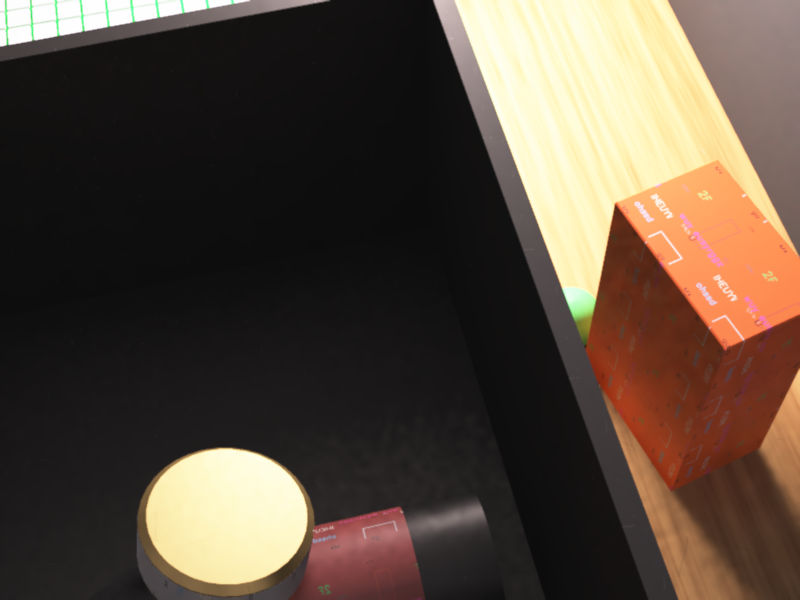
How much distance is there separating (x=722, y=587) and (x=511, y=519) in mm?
123

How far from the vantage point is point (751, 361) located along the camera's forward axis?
598 mm

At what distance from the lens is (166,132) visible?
2.229ft

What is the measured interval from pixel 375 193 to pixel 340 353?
0.105 metres

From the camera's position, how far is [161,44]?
24.61 inches

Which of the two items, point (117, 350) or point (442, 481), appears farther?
point (117, 350)

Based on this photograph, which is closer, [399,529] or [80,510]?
[399,529]

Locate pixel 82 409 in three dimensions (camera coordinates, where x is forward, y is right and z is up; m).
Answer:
(0.746, -0.197, -0.068)

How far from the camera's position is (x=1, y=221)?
709mm

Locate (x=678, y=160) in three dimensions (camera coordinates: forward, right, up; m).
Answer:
(0.844, 0.195, 0.098)

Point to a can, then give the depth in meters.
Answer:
[224,528], 0.575 meters

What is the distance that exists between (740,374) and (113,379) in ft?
1.256

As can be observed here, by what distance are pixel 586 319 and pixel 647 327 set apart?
0.300ft

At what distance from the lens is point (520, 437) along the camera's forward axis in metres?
0.642

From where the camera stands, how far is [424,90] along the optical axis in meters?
0.700

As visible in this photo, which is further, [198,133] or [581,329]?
[581,329]

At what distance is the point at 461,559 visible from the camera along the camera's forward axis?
1.993 ft

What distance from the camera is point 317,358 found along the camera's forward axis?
0.761 meters
